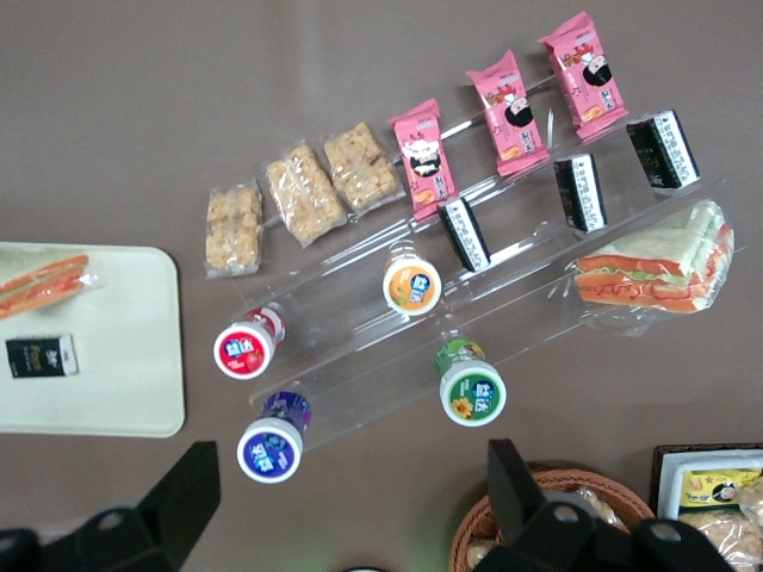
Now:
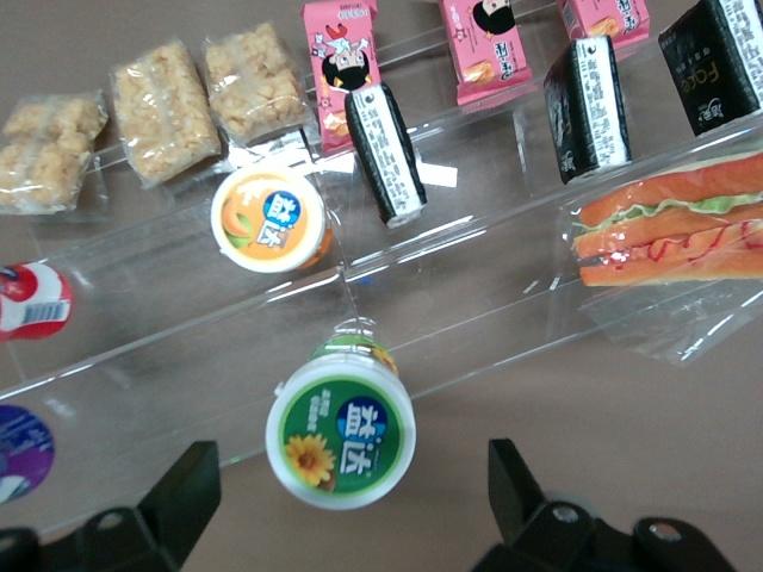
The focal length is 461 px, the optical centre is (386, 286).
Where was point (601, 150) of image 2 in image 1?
[589, 221]
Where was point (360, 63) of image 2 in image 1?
[434, 157]
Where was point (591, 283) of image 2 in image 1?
[585, 299]
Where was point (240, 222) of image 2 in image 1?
[399, 292]
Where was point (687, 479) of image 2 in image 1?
[659, 387]
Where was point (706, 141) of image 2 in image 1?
[649, 210]
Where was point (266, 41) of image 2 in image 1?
[365, 138]
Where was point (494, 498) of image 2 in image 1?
on the gripper
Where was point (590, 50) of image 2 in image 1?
[580, 164]
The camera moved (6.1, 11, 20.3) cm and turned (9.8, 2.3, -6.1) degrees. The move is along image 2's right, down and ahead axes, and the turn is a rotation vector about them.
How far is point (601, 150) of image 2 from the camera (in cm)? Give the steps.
In image 1: (589, 221)
Lens distortion: small
With the camera's turn undone = (589, 221) rotated by (-9.8, -2.3, 6.1) degrees = (568, 321)
Parallax in y = 321 - 150 = 171 px
Pixels from centre = 321 - 286 = 35 px
Depth = (focal length * move down - pixels from centre * move ahead) / parallax = (461 * 11 - 35 * 20.3) / 171 = (5071 - 710.5) / 171 = 4360.5 / 171 = 25.5 cm
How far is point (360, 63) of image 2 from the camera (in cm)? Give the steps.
In image 1: (434, 157)
Lens distortion: small
With the camera's turn undone = (434, 157) rotated by (-9.8, -2.3, 6.1) degrees = (423, 244)
Parallax in y = 244 - 63 = 181 px
Pixels from centre = 244 - 286 = -42 px
Depth = (focal length * move down - pixels from centre * move ahead) / parallax = (461 * 11 - (-42) * 20.3) / 181 = (5071 - (-852.6)) / 181 = 5923.6 / 181 = 32.7 cm
